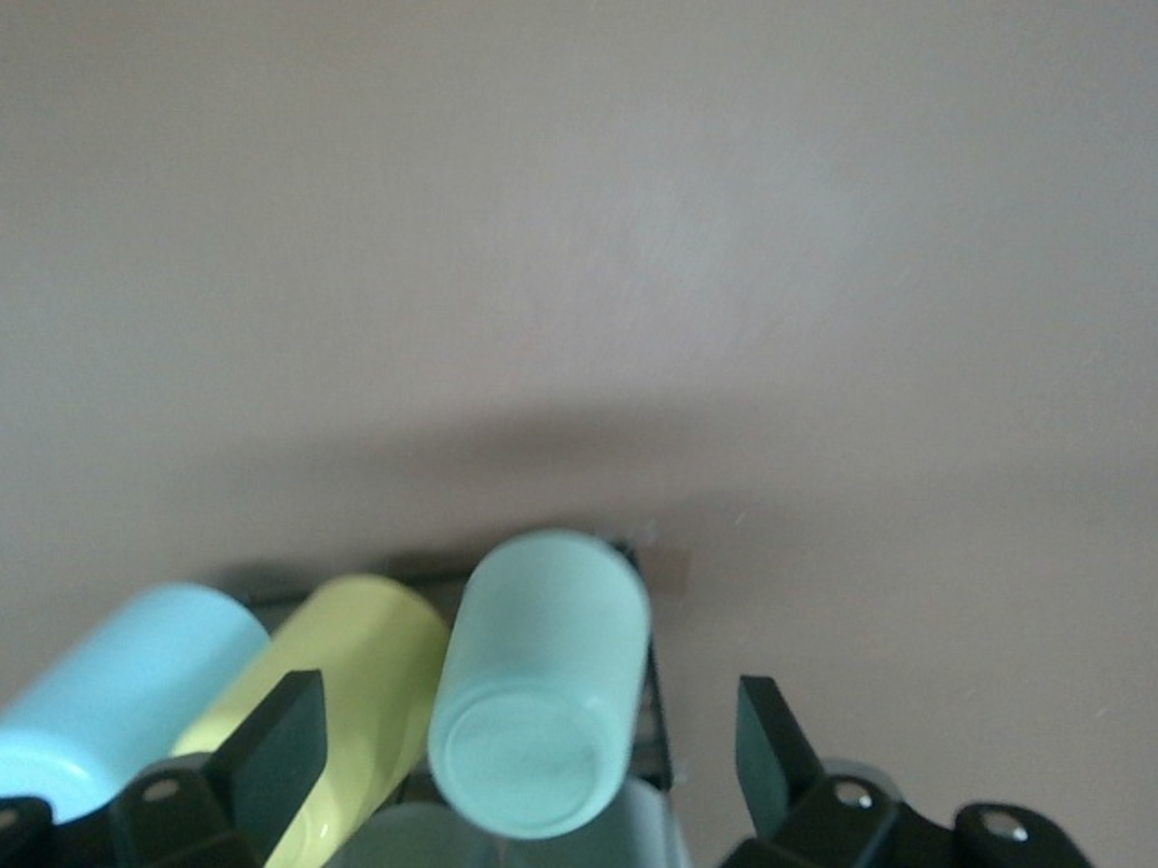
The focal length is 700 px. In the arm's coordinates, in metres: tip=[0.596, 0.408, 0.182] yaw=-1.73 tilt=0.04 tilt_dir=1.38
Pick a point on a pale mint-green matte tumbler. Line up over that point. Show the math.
Pale mint-green matte tumbler: at (540, 680)
Going straight down, the gripper lands at: (557, 598)
Gap right in the picture ≈ -0.002 m
Gap up in the picture ≈ -0.013 m
Picture right, in the arm's axes = (cos(yaw), sin(yaw)) = (cos(-1.73), sin(-1.73)) = (-0.159, -0.987)
Picture up, in the arm's axes = (-sin(yaw), cos(yaw)) = (0.987, -0.159)
Move = gap right × picture right + gap up × picture up = -0.002 × (-0.159, -0.987) + (-0.013) × (0.987, -0.159) = (-0.013, 0.004) m
New position = tip + move = (0.596, 0.408) + (-0.013, 0.004) = (0.583, 0.412) m
Distance to move = √((-0.013)² + 0.004²) = 0.014 m
Lined up already (within 0.02 m)? 0.014 < 0.02, so yes
